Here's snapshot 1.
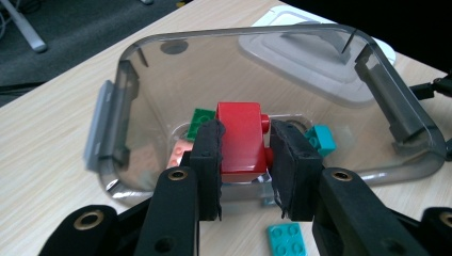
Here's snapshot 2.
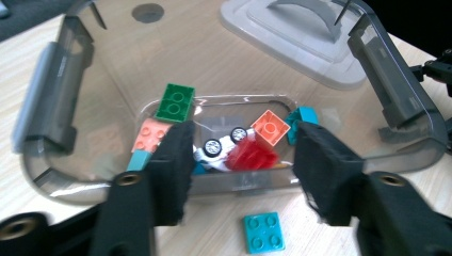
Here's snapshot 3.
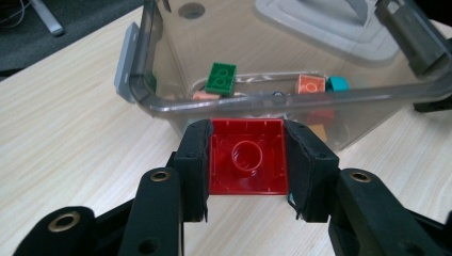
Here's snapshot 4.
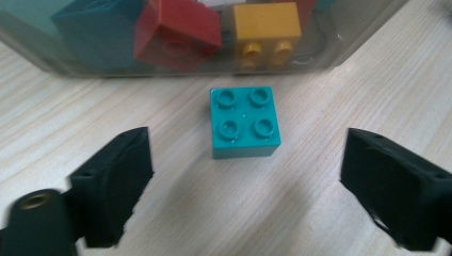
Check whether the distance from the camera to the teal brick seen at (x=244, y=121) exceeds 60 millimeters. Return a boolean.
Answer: True
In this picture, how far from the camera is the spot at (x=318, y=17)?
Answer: ~100 millimeters
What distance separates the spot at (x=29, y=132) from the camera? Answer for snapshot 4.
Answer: ~123 millimeters
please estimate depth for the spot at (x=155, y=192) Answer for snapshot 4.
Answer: ~114 millimeters
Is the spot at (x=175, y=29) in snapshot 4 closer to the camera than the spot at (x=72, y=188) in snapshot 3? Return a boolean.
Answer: True
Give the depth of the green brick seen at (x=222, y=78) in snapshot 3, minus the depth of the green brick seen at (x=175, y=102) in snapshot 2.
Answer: 41 millimeters
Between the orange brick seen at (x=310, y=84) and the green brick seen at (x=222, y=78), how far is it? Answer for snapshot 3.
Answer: ~111 millimeters
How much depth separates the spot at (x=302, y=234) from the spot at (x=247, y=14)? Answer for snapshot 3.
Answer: ~175 millimeters
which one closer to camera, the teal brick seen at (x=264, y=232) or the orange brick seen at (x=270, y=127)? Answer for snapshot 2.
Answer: The teal brick
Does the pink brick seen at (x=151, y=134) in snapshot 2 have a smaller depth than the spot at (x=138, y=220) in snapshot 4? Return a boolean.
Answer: False
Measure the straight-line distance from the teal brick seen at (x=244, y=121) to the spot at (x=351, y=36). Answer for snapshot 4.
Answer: ~68 millimeters
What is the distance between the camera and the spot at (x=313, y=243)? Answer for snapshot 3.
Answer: ~222 millimeters
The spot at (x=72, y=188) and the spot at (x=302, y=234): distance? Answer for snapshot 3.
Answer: ~251 millimeters
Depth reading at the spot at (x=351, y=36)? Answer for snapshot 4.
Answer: ~114 millimeters
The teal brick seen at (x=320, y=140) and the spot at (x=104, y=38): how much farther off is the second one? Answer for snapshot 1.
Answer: ~1175 millimeters
